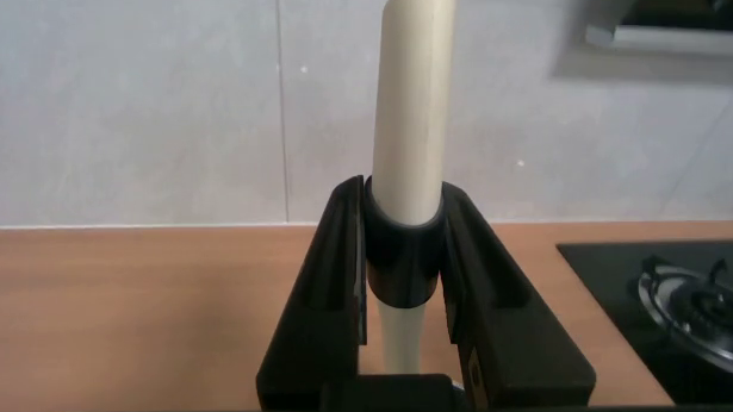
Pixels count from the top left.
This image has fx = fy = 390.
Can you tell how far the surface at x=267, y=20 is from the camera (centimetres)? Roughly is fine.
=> 54 cm
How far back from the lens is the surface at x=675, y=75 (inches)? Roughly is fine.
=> 26 in
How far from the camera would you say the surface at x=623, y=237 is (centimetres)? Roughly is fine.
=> 79 cm
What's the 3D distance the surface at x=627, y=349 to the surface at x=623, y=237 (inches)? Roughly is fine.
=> 14 in
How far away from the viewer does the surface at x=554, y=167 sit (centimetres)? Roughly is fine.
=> 76 cm
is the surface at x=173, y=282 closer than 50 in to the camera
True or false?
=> true
